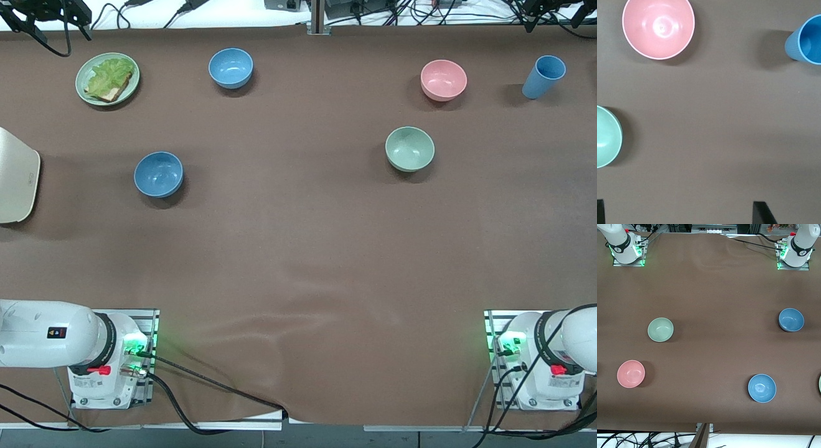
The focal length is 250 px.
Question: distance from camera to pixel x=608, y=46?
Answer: The depth is 52.1 cm.

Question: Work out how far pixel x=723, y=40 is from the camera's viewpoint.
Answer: Looks like 52.7 cm.

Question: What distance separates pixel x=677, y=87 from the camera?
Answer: Its depth is about 53.8 cm.

